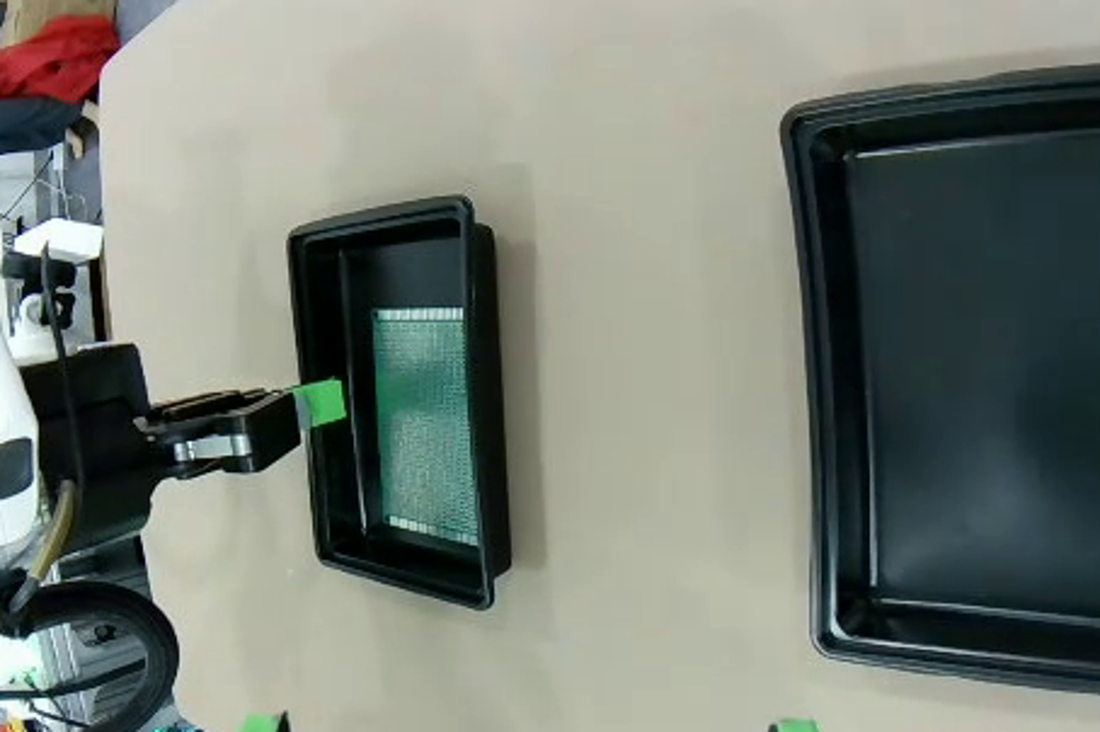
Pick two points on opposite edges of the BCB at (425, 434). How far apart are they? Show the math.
Real span ≈ 11.9 cm
Edge pixels: (419, 309), (431, 537)
Span in the image = √((431 - 419)² + (537 - 309)²) = 228 px
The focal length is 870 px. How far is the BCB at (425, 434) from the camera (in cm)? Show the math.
Depth = focal length × real span / span in the image = 870 × 11.9 / 228 = 45.4 cm
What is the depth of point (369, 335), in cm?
46.1
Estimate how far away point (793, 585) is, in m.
0.328
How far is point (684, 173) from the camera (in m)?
0.323
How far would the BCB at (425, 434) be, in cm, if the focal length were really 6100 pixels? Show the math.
Depth = focal length × real span / span in the image = 6100 × 11.9 / 228 = 318.4 cm
